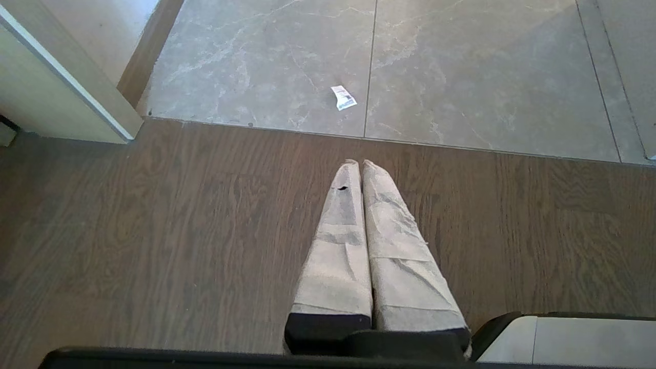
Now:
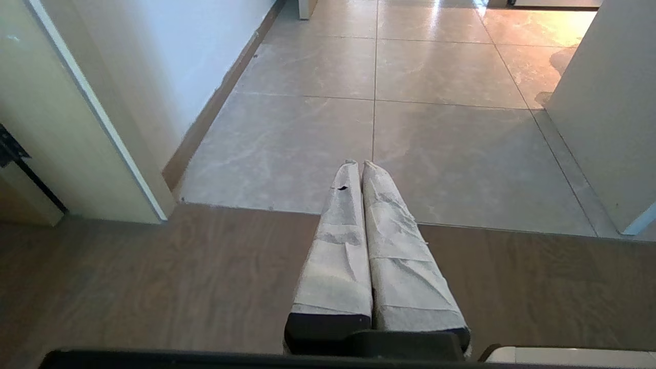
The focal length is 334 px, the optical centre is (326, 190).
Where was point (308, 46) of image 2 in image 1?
out of view
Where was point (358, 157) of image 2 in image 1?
[354, 59]
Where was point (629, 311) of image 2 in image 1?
[634, 246]
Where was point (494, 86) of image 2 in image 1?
out of view
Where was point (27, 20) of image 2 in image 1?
out of view
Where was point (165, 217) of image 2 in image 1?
[130, 136]
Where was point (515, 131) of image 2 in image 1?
[549, 25]
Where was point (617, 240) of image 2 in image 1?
[643, 166]
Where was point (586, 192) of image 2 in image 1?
[620, 107]
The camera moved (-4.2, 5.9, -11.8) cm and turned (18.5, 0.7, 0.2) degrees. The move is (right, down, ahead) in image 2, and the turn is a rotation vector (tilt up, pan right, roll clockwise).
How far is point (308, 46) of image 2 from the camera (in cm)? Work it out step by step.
In image 1: out of view, so can't triangulate
Depth ~ 176.1 cm
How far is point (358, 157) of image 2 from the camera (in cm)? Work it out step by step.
In image 1: (354, 59)
Lens distortion: small
Corrected for the turn = (354, 59) rotated by (-18.5, -0.7, -0.2) degrees = (348, 173)
Shift in y = 173 - 157 = 16 px
Pixels from centre = 173 - 190 = -17 px
Depth = (focal length * move down - pixels from centre * move ahead) / shift = (334 * 5.9 - (-17) * (-11.8)) / 16 = (1970.6 - 200.6) / 16 = 1770 / 16 = 110.6 cm
